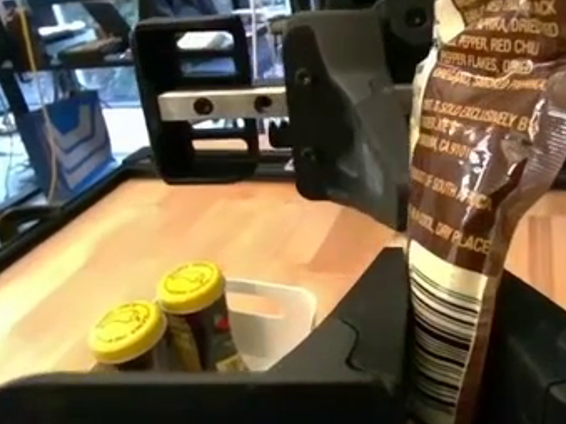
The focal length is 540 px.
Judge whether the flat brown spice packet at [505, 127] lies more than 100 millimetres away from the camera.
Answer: No.
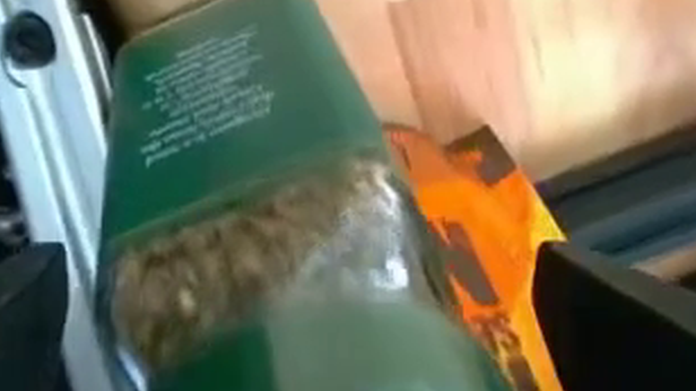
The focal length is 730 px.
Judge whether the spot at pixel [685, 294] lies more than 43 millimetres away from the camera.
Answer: Yes.
